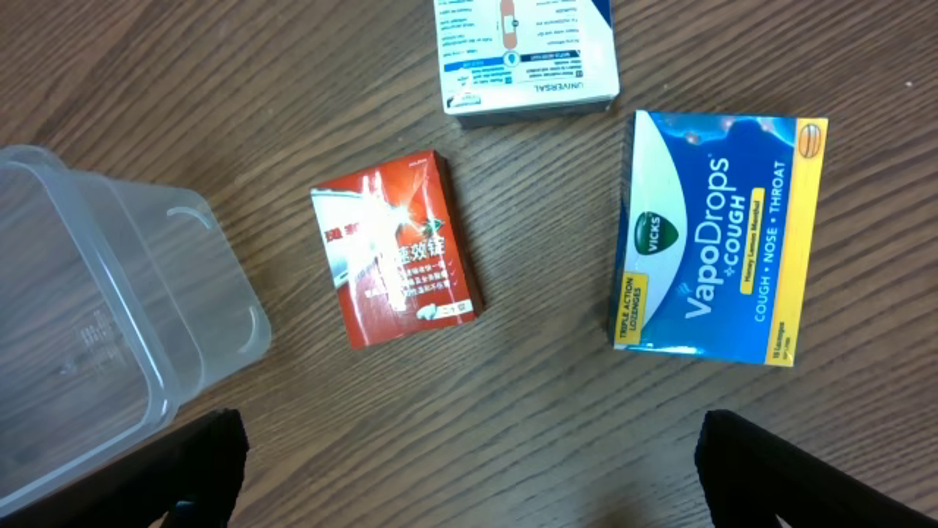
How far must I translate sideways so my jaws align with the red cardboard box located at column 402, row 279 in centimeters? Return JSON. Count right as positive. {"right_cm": -3.2}
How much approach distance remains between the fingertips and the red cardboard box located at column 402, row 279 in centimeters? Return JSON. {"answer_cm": 14.1}
